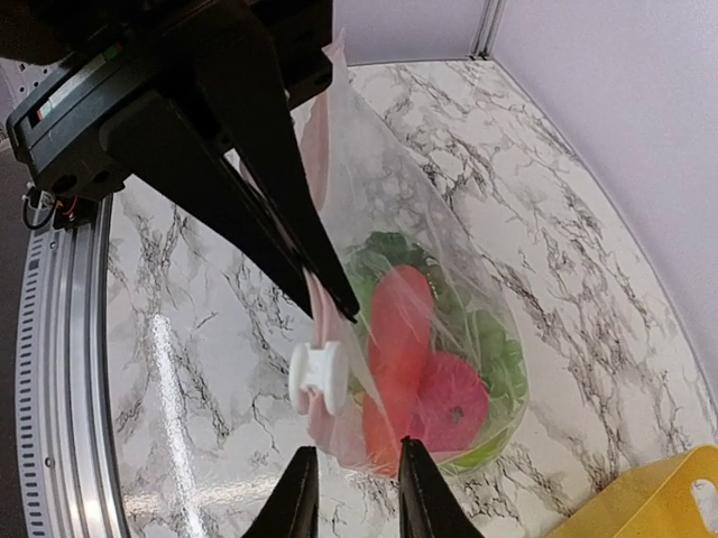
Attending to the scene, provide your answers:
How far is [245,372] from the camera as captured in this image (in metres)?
0.357

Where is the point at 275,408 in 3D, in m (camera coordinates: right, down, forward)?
(-0.069, 0.133, 0.341)

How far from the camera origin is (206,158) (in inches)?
3.33

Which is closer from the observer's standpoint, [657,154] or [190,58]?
[190,58]

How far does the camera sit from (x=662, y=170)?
1.356ft

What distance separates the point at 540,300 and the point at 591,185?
25.2 cm

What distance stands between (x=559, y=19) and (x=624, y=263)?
0.428m

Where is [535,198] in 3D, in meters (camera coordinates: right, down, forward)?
(0.257, -0.094, 0.489)

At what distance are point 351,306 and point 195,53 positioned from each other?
0.078 metres

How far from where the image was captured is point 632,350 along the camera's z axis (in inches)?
15.08

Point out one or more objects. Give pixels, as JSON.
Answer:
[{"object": "white slider", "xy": [315, 376]}]

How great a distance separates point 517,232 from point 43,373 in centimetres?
59.6

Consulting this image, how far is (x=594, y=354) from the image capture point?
380 millimetres

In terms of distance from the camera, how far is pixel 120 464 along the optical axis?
0.298 m

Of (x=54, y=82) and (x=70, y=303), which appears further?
(x=70, y=303)

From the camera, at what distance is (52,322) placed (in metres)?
0.363

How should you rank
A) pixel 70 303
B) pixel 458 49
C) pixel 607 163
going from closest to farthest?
pixel 70 303 → pixel 607 163 → pixel 458 49

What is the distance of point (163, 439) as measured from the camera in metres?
0.316
